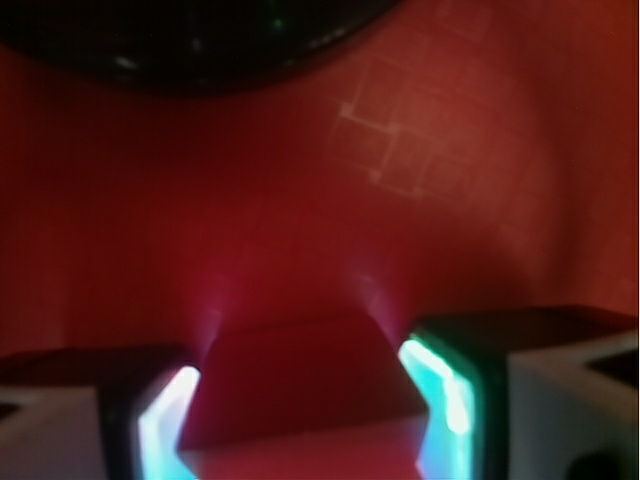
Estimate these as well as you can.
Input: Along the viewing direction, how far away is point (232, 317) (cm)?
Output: 6.1
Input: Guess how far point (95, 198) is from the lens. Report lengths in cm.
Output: 5.5
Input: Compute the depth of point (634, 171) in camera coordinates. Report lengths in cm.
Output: 6.0
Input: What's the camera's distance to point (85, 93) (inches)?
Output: 2.0
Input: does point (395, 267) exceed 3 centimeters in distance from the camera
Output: yes
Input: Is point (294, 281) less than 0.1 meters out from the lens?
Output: yes
